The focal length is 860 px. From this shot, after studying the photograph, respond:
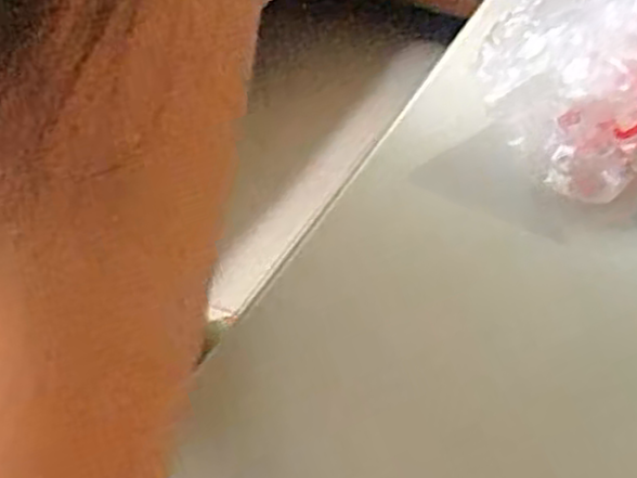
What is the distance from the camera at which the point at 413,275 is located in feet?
2.594

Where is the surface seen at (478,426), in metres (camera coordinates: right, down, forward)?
(0.138, 0.160, 0.730)

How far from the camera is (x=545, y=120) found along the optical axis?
2.031 ft

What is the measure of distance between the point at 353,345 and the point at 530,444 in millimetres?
191

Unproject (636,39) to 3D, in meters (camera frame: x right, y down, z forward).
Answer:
(0.247, -0.155, 0.644)

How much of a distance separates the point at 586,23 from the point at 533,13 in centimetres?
4.2

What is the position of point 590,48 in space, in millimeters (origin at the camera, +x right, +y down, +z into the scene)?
(200, -140, 611)

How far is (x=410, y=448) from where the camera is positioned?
0.743 m

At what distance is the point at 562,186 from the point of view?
60.4cm

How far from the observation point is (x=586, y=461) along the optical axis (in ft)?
2.153

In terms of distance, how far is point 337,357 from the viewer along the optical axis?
80.2 cm

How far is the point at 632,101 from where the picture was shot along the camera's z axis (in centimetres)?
61.8

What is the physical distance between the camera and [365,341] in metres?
0.796

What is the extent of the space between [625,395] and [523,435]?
3.65 inches

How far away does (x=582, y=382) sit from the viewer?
0.671 meters
